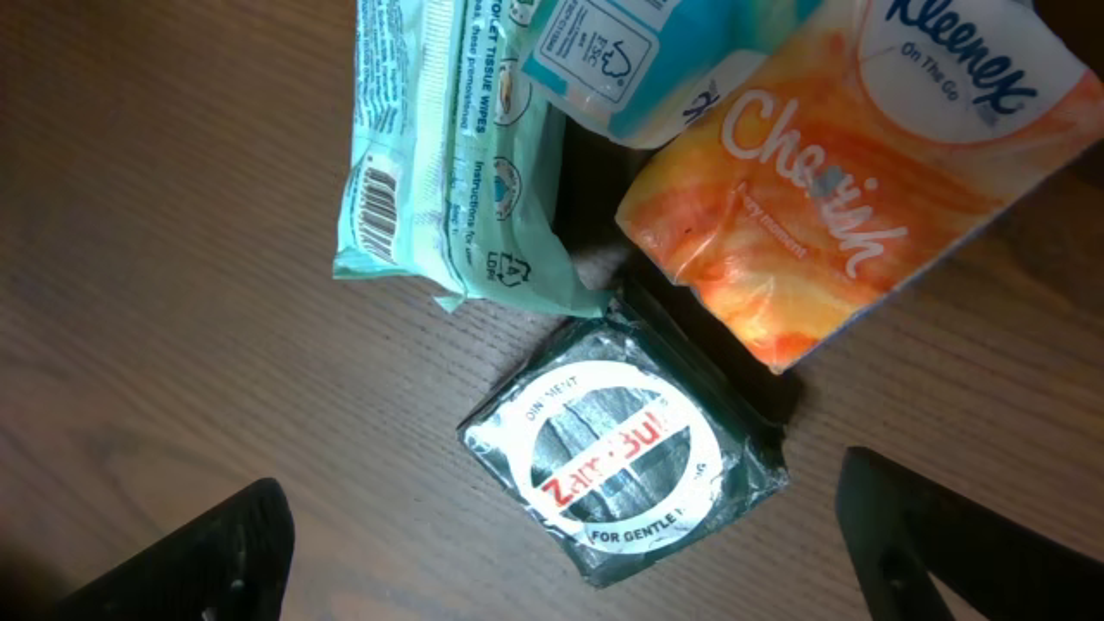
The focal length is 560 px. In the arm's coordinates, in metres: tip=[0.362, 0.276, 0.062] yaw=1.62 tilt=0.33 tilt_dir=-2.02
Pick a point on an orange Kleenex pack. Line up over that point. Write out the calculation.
Orange Kleenex pack: at (922, 102)
Where the gripper would land: (602, 401)
Offset right in the picture: about 0.056 m
Offset up in the picture: about 0.068 m
Picture right, in the arm's axes = (cos(yaw), sin(yaw)) = (cos(1.62), sin(1.62)) = (-0.049, 0.999)
Picture up, in the arm's axes = (-sin(yaw), cos(yaw)) = (-0.999, -0.049)
Move = offset right * picture right + offset up * picture up = 0.056 * (-0.049, 0.999) + 0.068 * (-0.999, -0.049) = (-0.071, 0.053) m
Target = tip + move = (0.362, 0.276) + (-0.071, 0.053) = (0.291, 0.329) m
Length of the move = sqrt((-0.071)^2 + 0.053^2) = 0.089 m
Lined up to begin with (within 0.02 m)? 0.089 >= 0.02, so no
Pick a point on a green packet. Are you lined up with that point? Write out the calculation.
Green packet: at (457, 131)
Where the gripper would land: (602, 401)
Offset right in the picture: about -0.028 m
Offset up in the picture: about 0.063 m
Picture right, in the arm's axes = (cos(yaw), sin(yaw)) = (cos(1.62), sin(1.62)) = (-0.049, 0.999)
Picture up, in the arm's axes = (-sin(yaw), cos(yaw)) = (-0.999, -0.049)
Move = offset right * picture right + offset up * picture up = -0.028 * (-0.049, 0.999) + 0.063 * (-0.999, -0.049) = (-0.062, -0.031) m
Target = tip + move = (0.362, 0.276) + (-0.062, -0.031) = (0.300, 0.245) m
Length of the move = sqrt((-0.062)^2 + (-0.031)^2) = 0.069 m
Lined up (within 0.02 m)? 0.069 >= 0.02, so no
